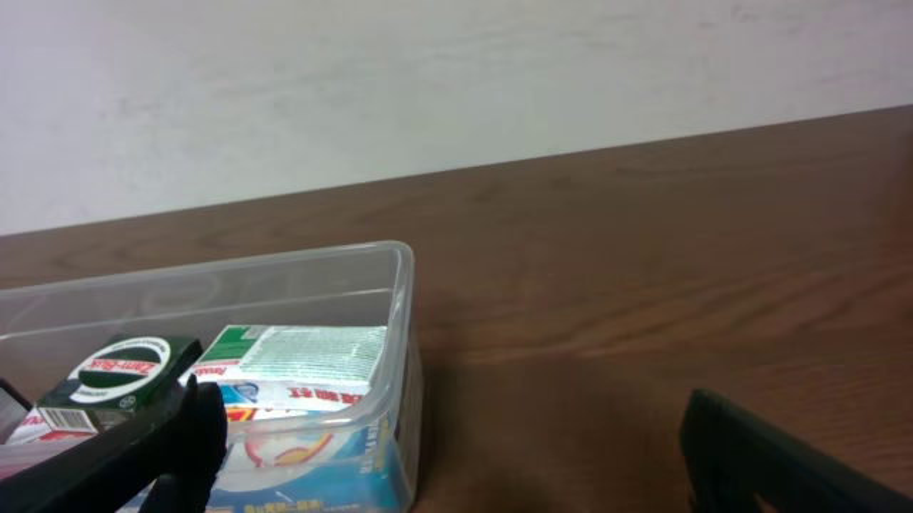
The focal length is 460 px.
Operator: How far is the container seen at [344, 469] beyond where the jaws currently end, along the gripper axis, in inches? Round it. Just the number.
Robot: 3
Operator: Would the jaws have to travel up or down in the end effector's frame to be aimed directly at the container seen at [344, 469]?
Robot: down
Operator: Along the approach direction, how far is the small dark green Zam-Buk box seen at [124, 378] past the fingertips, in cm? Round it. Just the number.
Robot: 15
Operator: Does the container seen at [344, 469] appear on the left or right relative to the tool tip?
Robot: left
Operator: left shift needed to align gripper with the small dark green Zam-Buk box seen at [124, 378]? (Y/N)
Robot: Y
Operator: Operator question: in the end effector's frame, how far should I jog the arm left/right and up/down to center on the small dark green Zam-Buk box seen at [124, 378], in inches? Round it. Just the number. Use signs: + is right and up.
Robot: -8, -4
